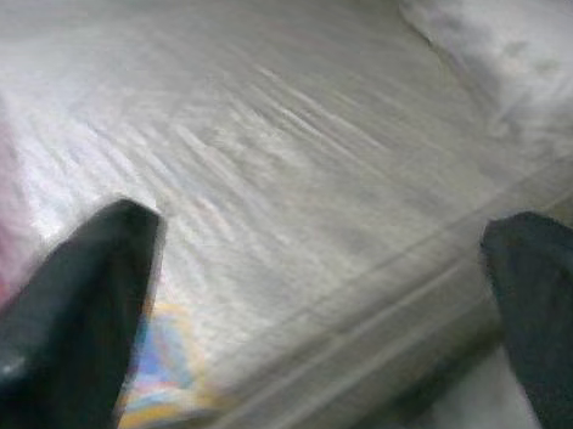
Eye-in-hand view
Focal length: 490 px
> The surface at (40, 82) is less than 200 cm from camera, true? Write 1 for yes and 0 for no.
1
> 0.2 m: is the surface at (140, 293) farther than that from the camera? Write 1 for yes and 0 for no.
0
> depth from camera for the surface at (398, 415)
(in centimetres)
91.2 cm
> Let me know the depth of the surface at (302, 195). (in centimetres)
74.0 cm
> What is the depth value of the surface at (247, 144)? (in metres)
0.844 m
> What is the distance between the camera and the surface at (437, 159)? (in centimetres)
81.2 cm
